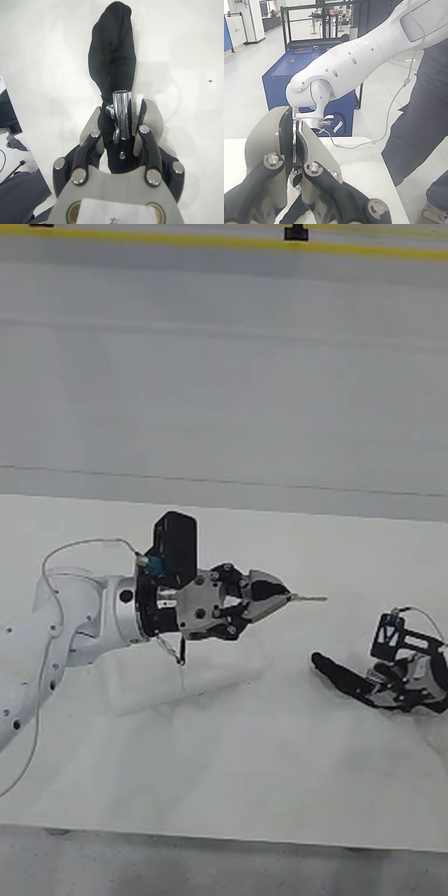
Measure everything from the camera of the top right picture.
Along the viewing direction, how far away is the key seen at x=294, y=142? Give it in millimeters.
~118 millimeters

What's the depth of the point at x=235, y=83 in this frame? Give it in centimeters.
~295.0 centimeters

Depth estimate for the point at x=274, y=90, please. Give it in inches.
~30.2 inches

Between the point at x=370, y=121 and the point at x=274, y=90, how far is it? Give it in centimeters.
~135.7 centimeters

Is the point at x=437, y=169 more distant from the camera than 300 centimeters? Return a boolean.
false

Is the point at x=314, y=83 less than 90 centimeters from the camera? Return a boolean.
true

